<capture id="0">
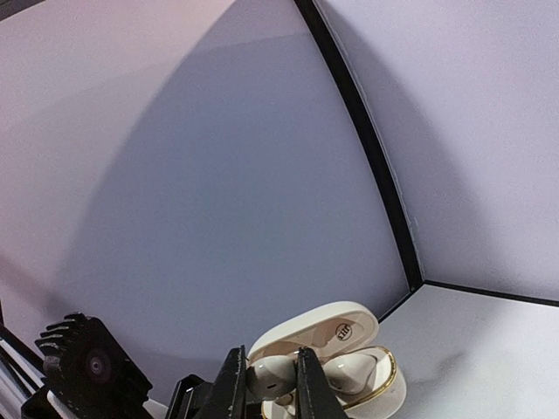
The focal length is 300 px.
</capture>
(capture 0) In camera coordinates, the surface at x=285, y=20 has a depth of 0.609 meters.
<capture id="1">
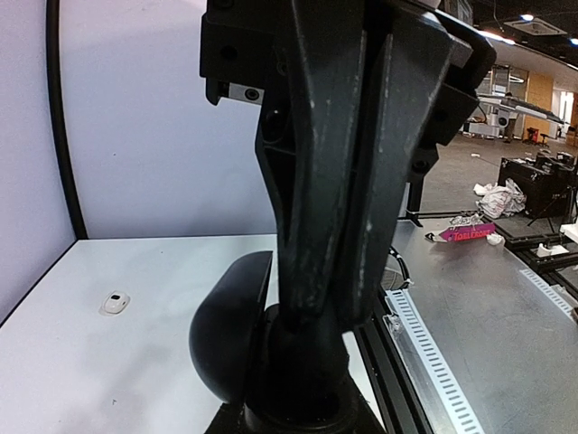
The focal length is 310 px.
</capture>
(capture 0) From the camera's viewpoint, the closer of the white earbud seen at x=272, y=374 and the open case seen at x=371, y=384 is the white earbud.
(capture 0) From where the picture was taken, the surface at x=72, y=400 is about 0.085 meters away.
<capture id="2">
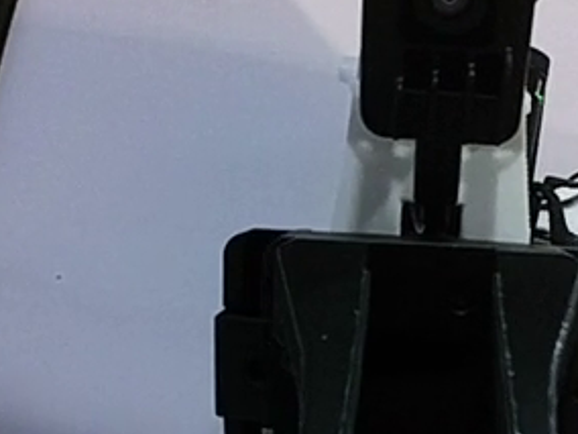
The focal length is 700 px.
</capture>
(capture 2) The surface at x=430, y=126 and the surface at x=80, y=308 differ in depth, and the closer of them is the surface at x=430, y=126.
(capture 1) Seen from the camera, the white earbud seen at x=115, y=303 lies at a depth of 0.518 meters.
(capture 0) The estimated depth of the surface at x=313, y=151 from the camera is 0.628 meters.
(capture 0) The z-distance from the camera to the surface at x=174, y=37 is 0.508 meters.
